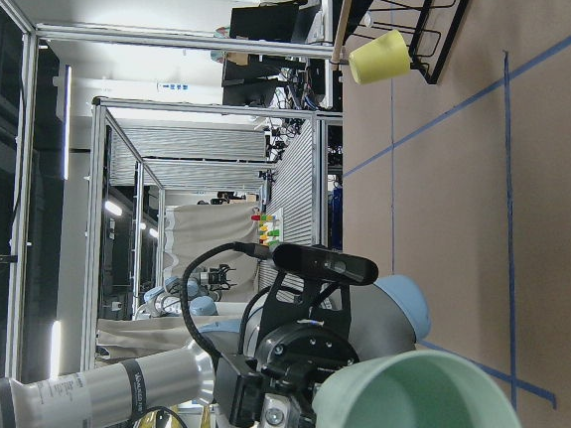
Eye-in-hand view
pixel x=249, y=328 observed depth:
42.7 centimeters
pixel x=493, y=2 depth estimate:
65.8 centimeters
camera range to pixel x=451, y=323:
75.2 centimeters
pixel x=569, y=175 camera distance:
50.8 centimeters
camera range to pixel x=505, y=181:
61.9 centimeters
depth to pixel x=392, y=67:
75.6 centimeters
